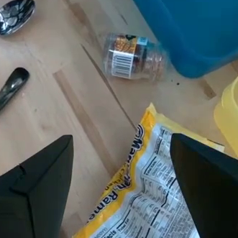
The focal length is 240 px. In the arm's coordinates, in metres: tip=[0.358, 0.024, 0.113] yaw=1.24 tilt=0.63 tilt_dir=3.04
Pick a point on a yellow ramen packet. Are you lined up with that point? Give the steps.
Yellow ramen packet: at (152, 181)
Spot straight below the gripper: (134, 155)
Offset right in the picture: about 0.014 m
Offset up in the picture: about -0.019 m
Picture right, in the arm's axes = (cos(yaw), sin(yaw)) = (cos(1.24), sin(1.24)) = (0.325, 0.946)
Picture up, in the arm's axes = (-sin(yaw), cos(yaw)) = (-0.946, 0.325)
Move = offset right * picture right + offset up * picture up = 0.014 * (0.325, 0.946) + (-0.019) * (-0.946, 0.325) = (0.023, 0.007) m
Goal = tip + move = (0.358, 0.024) + (0.023, 0.007) = (0.381, 0.031) m
Distance to move = sqrt(0.023^2 + 0.007^2) = 0.024 m
Lined up (within 0.02 m)? 0.024 >= 0.02, so no
